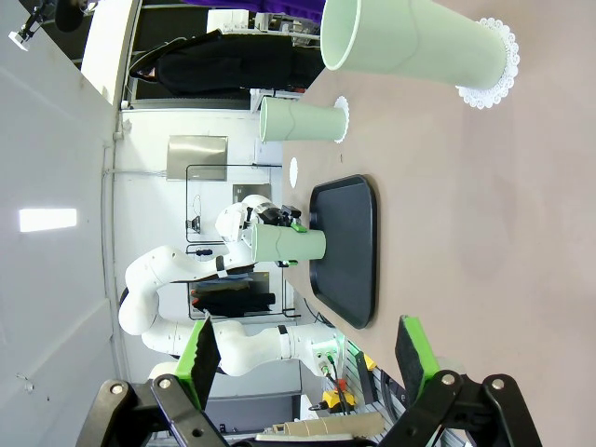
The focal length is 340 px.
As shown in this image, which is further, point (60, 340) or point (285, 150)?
point (60, 340)

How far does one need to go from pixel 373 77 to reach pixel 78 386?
3.697m

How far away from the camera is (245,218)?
876 millimetres

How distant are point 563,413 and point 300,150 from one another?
919mm

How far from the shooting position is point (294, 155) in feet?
3.475

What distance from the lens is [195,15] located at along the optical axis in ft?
13.028

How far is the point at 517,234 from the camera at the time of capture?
0.840ft

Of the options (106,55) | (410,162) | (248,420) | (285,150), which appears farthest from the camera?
(248,420)

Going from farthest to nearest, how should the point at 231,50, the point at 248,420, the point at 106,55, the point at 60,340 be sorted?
the point at 248,420 > the point at 106,55 > the point at 60,340 > the point at 231,50

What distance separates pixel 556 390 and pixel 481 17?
0.353m

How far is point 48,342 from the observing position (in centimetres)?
225.2

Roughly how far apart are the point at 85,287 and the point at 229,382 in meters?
2.304

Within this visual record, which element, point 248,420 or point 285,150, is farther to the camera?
point 248,420

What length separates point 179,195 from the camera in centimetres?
418.1

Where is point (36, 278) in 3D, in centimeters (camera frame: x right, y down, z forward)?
(-220.8, 38.4, 216.9)

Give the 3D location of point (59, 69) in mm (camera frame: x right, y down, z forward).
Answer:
(-2233, -1491, 2254)

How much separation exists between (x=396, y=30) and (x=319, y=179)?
0.598 meters

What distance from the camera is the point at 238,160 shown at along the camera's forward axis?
437.4 centimetres

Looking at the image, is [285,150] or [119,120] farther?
[119,120]

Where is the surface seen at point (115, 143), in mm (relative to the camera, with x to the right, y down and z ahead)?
(-2517, -1185, 3938)

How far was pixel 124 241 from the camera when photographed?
400.3 cm

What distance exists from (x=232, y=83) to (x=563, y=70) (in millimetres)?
2423

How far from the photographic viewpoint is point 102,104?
11.231 ft
